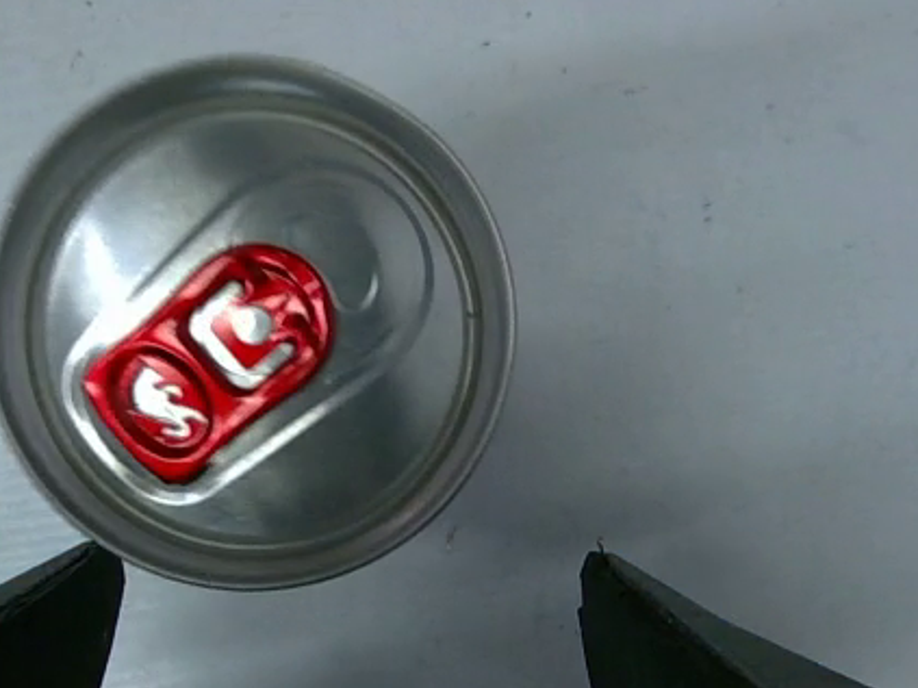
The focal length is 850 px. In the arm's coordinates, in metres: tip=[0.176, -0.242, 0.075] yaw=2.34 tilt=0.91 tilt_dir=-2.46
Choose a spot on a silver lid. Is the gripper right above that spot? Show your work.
Silver lid: at (250, 298)
Going straight down, the gripper lands at: (330, 543)
Gap right in the picture ≈ -0.014 m
Gap up in the picture ≈ 0.032 m
Picture right, in the arm's axes = (cos(yaw), sin(yaw)) = (cos(2.34), sin(2.34)) = (-0.696, 0.718)
Picture up, in the arm's axes = (-sin(yaw), cos(yaw)) = (-0.718, -0.696)
Move = gap right * picture right + gap up * picture up = -0.014 * (-0.696, 0.718) + 0.032 * (-0.718, -0.696) = (-0.013, -0.032) m
New position = tip + move = (0.176, -0.242) + (-0.013, -0.032) = (0.163, -0.274) m
Length of the move = sqrt((-0.013)^2 + (-0.032)^2) = 0.035 m
Lined up (within 0.02 m)? 0.035 >= 0.02, so no
